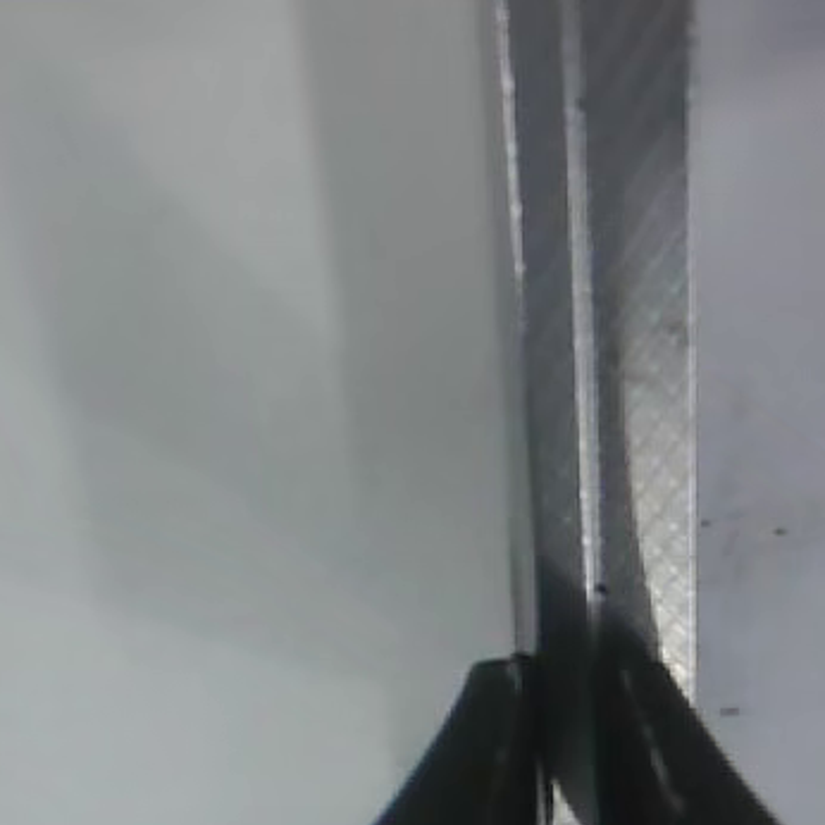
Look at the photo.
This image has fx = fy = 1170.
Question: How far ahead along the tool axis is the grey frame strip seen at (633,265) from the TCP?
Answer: About 0.8 centimetres.

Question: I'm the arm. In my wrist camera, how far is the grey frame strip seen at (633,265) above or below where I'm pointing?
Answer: Up by 4.9 centimetres.

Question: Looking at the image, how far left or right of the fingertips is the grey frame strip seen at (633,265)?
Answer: Right by 0.6 centimetres.

